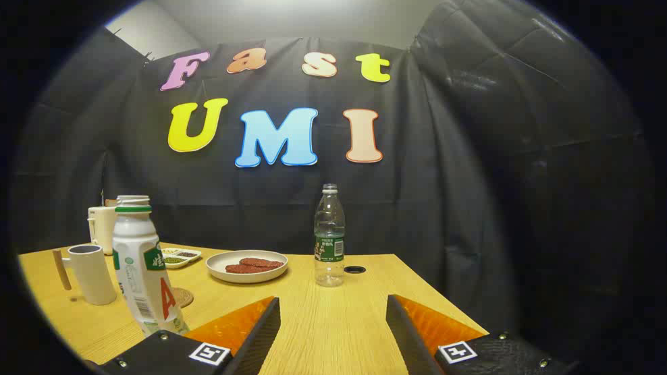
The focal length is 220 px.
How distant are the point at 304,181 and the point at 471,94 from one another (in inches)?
32.44

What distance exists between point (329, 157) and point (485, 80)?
0.790 m

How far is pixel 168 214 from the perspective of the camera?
0.765 metres

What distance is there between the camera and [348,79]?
3.171ft

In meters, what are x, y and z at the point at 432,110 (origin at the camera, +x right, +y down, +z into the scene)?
(0.440, -0.410, 0.879)

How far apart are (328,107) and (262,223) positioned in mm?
629

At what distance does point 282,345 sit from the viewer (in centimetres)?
18.6

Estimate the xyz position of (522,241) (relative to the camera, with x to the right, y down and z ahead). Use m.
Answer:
(0.630, 0.176, 0.512)

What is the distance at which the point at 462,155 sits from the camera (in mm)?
751

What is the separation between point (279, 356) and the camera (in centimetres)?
16.3

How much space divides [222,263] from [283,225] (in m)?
0.372

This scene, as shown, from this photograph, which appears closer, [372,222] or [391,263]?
[391,263]

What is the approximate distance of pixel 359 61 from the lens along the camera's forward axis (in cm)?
99.8

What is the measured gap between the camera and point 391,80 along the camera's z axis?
0.985 metres

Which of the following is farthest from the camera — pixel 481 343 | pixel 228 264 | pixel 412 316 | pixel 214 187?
pixel 214 187

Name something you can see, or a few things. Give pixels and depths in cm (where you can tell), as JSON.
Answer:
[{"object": "round plate", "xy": [246, 266], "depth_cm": 45.2}, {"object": "small flat dish", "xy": [182, 254], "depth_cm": 48.6}, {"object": "pale cup", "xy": [91, 272]}, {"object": "round woven coaster", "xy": [185, 297], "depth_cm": 26.8}, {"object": "small dark ring", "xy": [354, 270]}, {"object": "clear plastic water bottle", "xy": [330, 237]}]

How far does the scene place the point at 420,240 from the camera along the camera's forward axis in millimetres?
799

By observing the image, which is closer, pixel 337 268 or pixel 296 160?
pixel 337 268
